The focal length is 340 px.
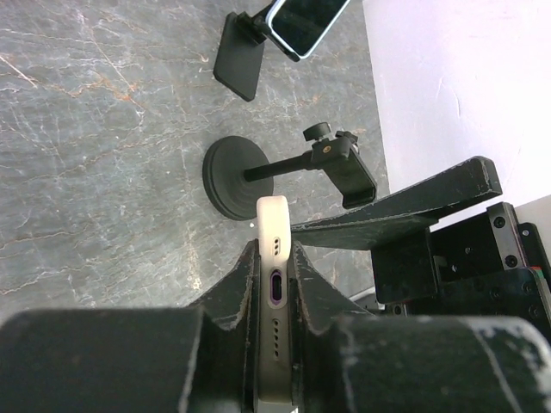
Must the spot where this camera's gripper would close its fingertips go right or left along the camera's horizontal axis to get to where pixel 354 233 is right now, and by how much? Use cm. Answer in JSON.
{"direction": "right", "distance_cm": 4.6}

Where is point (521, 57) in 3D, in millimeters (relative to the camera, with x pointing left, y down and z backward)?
(-477, -298, -661)

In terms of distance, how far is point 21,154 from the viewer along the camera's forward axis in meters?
0.276

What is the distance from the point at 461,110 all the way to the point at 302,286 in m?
0.784

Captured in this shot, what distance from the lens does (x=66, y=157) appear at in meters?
0.301

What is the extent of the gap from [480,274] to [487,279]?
0.74 inches

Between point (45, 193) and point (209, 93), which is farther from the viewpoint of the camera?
point (209, 93)

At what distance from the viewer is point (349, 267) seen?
63.2 centimetres

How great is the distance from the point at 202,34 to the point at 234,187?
0.206 metres

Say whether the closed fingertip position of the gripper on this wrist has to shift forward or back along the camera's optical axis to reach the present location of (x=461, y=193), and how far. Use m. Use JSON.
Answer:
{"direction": "forward", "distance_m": 0.018}

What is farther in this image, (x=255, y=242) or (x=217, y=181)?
(x=217, y=181)

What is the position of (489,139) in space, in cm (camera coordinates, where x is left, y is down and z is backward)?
(-43.9, -14.3, -70.2)

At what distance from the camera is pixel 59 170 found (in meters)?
0.296

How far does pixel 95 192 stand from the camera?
0.316 meters

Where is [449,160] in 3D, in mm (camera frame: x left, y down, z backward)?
(-379, -106, -751)

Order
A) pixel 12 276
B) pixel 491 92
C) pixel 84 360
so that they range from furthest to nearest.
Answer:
pixel 491 92 → pixel 12 276 → pixel 84 360

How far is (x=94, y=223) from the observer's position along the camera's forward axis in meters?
0.312

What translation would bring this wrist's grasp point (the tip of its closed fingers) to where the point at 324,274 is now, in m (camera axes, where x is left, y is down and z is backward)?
(-0.075, 0.093, -0.421)

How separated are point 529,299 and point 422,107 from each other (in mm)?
728

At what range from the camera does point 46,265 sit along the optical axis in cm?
27.9

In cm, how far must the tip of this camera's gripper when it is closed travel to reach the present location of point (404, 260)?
10.2

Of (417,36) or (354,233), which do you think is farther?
(417,36)

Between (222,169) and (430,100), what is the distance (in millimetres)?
587

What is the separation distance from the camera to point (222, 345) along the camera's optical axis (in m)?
0.049

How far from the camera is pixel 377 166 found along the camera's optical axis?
775 mm

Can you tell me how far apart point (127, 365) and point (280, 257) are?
89 mm

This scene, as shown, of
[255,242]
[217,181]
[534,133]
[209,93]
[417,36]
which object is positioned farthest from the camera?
[417,36]
